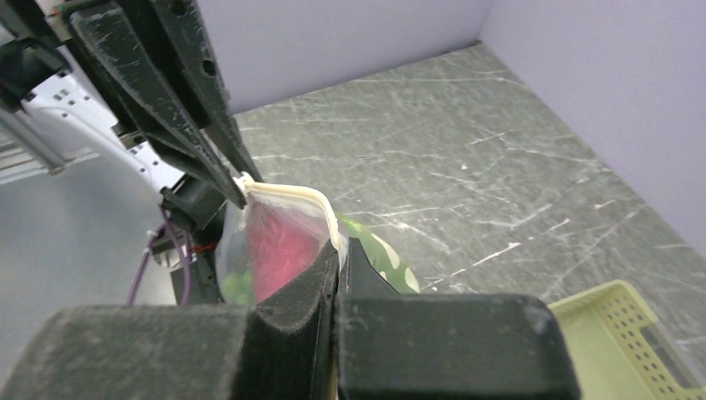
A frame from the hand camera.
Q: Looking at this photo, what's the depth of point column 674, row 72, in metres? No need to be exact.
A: 0.57 m.
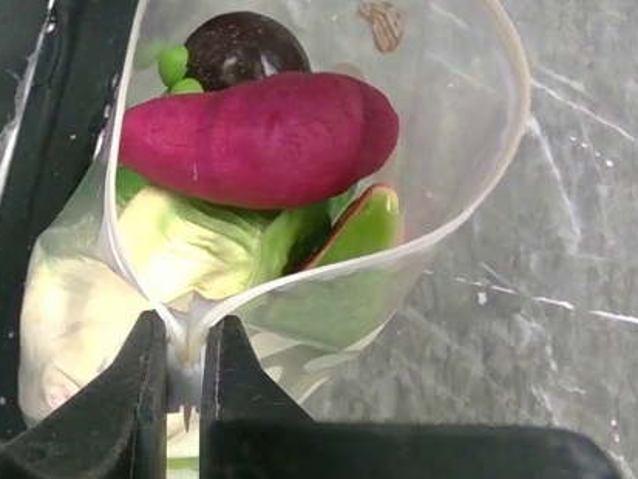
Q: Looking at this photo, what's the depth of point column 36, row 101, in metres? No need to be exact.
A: 0.41 m.
